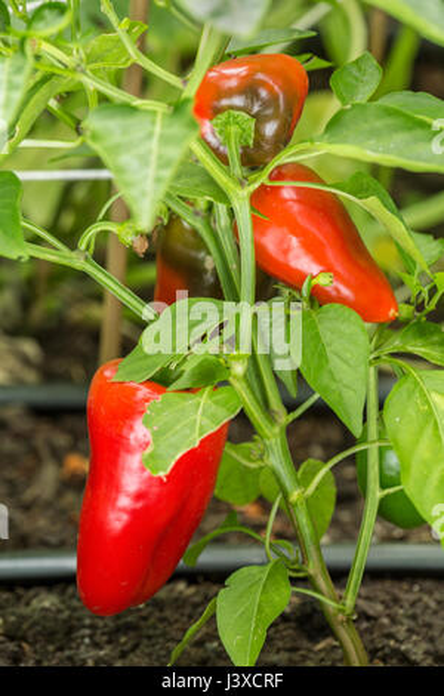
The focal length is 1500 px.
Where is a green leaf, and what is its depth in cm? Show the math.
Location: (336, 360)
Endpoints: (326, 305), (355, 436)
Size in pixels = sqrt((355 - 326)**2 + (436 - 305)**2) = 134 px
Physical size ~ 5.4 cm
Distance from the camera = focal length * physical size / size in pixels = 1500 * 5.4 / 134 = 60.4 cm
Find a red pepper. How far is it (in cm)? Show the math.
Location: (136, 499)
Endpoints: (128, 606), (142, 384)
Size in pixels = sqrt((142 - 128)**2 + (606 - 384)**2) = 222 px
Physical size ~ 10.4 cm
Distance from the camera = focal length * physical size / size in pixels = 1500 * 10.4 / 222 = 70.3 cm
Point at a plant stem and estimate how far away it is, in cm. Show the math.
Location: (369, 496)
Endpoints: (351, 609), (375, 366)
Size in pixels = sqrt((375 - 351)**2 + (609 - 366)**2) = 244 px
Physical size ~ 11.4 cm
Distance from the camera = focal length * physical size / size in pixels = 1500 * 11.4 / 244 = 70.1 cm
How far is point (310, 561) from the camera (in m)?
0.703
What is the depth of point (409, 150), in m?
0.564
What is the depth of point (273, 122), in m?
0.645
